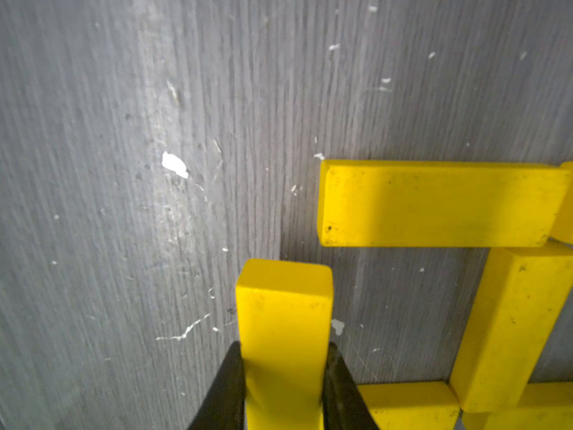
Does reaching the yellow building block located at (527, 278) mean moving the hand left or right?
Right.
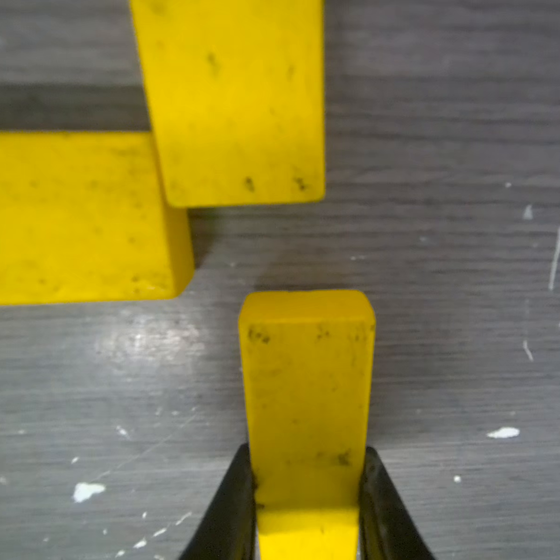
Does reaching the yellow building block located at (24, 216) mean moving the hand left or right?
Left.
